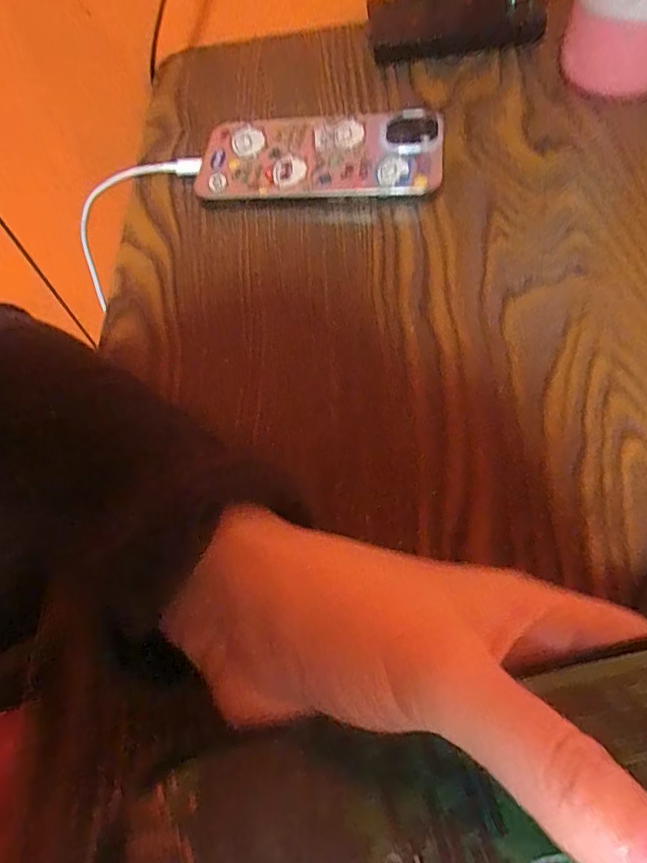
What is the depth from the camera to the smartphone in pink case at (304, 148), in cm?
30.8
